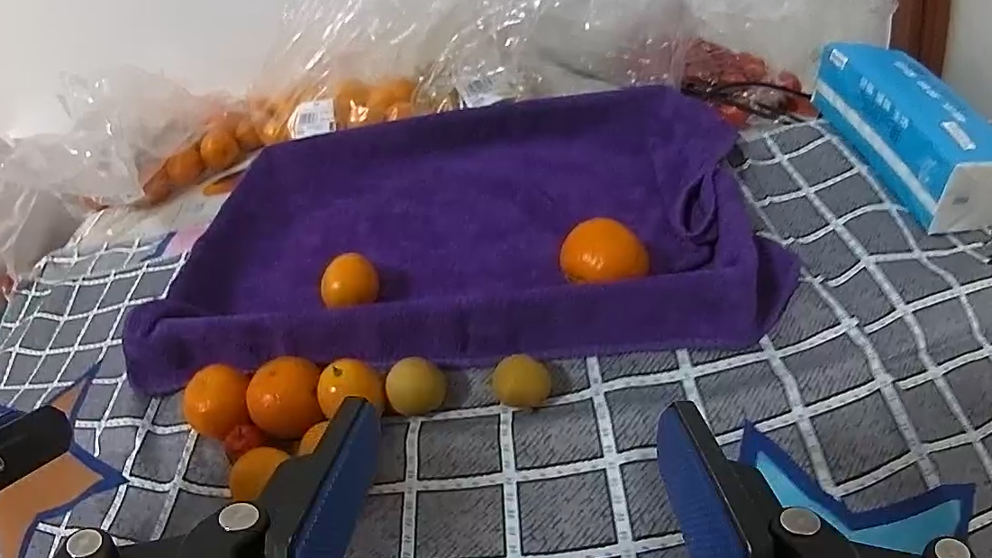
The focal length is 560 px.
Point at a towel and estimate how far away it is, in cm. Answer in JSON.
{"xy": [463, 205], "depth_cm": 36.6}
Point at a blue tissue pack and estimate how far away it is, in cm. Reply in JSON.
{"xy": [939, 156], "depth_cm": 24.7}
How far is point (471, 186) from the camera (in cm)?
38.1
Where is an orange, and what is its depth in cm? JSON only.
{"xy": [283, 408], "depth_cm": 23.5}
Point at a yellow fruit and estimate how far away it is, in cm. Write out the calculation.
Location: (414, 384)
Edges: (385, 386), (446, 386)
Apparent size = 446 - 385 = 61 px
Actual size: about 2.8 cm
Distance = focal length * actual size / apparent size = 560 * 2.8 / 61 = 25.7 cm
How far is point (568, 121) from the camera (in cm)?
39.9
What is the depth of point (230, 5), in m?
0.483
